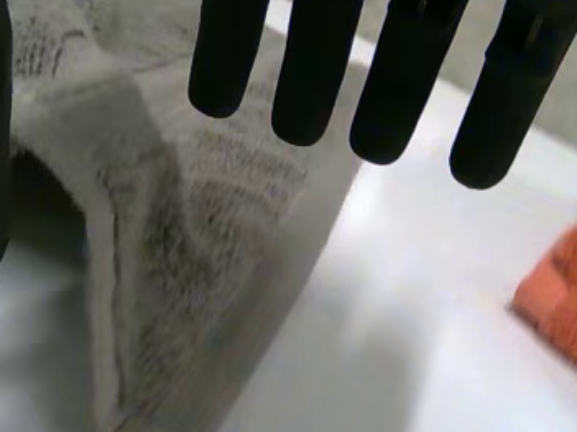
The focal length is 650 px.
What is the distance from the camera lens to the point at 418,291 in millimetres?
241

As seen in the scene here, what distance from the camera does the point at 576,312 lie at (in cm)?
23.7

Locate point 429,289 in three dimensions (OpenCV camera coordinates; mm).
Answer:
(52, 28, 244)

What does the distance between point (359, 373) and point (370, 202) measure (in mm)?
118

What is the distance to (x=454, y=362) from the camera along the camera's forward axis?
0.687 feet

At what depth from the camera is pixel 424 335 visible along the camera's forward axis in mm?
215

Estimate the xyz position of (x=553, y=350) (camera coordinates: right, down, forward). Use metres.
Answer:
(0.094, 0.048, 0.235)

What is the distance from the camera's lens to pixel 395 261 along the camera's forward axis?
0.252 meters

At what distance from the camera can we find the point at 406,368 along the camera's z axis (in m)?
0.196

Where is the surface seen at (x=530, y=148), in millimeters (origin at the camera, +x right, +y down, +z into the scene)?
(191, -53, 537)

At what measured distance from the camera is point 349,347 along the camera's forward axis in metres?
0.194

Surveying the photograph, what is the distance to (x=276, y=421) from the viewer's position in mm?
158

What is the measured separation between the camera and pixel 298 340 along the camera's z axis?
0.187 meters
